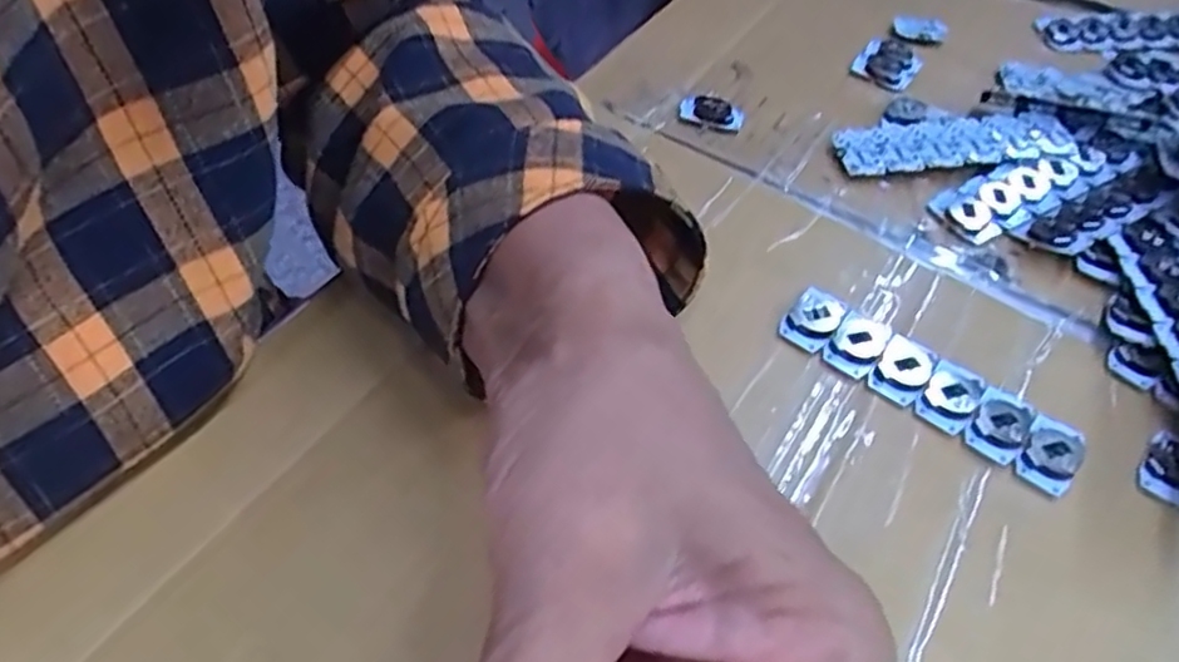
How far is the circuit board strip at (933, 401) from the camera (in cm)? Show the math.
Edge pixels: (791, 306), (1078, 471)
Physical span ≈ 11.8 cm
Span in pixels = √((1078 − 791)² + (471 − 306)²) = 331 px
Focal length ≈ 790 px
Depth = focal length × physical span / span in pixels = 790 × 11.8 / 331 = 28.2 cm
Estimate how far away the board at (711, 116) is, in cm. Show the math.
Edge pixels: (678, 106), (744, 119)
Physical span ≈ 3.2 cm
Span in pixels = √((744 − 678)² + (119 − 106)²) = 67 px
Depth = focal length × physical span / span in pixels = 790 × 3.2 / 67 = 37.7 cm
